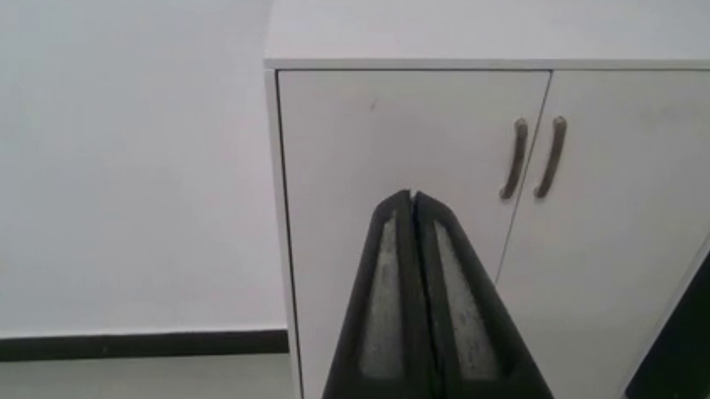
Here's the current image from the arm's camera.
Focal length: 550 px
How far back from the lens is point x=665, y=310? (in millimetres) 719 millimetres
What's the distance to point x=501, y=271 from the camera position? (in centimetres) 65.9 centimetres
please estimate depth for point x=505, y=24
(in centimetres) 55.1 centimetres
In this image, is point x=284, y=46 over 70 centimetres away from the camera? No
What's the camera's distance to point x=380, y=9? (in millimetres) 568 millimetres
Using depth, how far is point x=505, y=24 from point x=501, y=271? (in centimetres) 27.9 centimetres
